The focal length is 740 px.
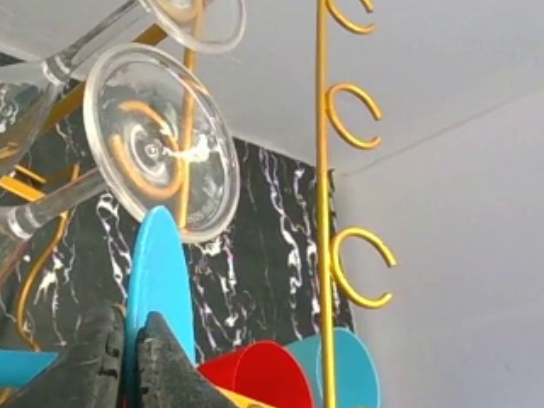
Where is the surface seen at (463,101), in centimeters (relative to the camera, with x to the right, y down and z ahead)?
(21.8, -11.9, 92.0)

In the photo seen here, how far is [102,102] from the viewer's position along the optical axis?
0.225m

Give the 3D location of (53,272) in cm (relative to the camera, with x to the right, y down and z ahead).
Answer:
(-18.5, 5.8, 60.1)

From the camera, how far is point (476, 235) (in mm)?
926

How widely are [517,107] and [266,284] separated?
1.205ft

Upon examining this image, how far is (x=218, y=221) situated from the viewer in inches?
9.57

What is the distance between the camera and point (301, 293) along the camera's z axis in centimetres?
87.7

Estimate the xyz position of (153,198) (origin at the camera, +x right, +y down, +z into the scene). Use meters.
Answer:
(-0.038, -0.002, 0.232)

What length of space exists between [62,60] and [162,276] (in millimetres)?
193

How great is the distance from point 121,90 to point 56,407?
16.3 cm

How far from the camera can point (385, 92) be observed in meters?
0.872

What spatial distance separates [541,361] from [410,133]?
31.1 cm

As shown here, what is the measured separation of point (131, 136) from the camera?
23.5cm

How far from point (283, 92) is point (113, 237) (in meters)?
0.270

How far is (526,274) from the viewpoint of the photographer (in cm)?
87.9

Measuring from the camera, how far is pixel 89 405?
0.090m

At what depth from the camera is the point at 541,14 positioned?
786mm
